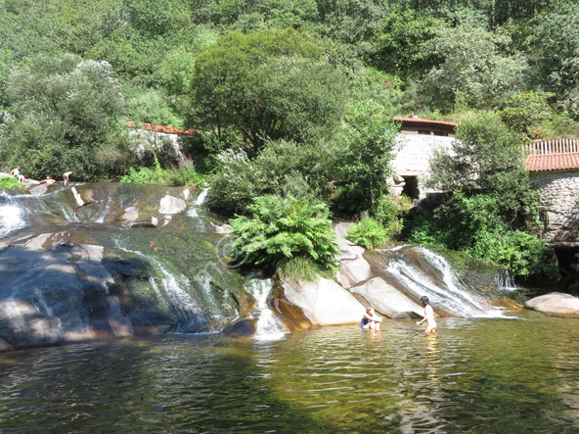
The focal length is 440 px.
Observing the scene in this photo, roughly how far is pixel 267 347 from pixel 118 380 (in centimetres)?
365

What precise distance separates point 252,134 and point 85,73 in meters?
11.6

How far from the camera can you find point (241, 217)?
620 inches

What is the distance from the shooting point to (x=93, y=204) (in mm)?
20054

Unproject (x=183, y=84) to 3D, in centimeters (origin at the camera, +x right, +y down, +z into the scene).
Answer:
(-806, -1004, 3295)

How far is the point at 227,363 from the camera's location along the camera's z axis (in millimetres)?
8217

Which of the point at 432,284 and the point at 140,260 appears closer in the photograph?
the point at 140,260

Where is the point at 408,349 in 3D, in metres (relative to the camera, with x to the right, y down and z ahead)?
(2.52, 2.80, 9.41)

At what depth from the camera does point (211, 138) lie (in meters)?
27.3

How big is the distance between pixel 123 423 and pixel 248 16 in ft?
132

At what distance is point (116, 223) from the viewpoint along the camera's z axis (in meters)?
18.8

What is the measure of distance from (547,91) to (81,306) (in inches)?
1236

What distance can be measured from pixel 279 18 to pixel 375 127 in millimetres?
23938

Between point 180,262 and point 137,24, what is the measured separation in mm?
40949

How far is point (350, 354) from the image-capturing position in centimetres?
893

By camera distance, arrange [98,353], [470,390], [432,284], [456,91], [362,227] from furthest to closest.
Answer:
[456,91] > [362,227] > [432,284] > [98,353] > [470,390]

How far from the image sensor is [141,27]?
45639 millimetres

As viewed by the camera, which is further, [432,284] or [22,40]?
[22,40]

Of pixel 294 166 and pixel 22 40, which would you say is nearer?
pixel 294 166

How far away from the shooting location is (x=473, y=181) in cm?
1978

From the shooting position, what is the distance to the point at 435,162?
20.5 meters

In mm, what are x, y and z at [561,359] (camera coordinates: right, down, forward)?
(5096, 2647, 8294)

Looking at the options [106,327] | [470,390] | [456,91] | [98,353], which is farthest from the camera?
[456,91]
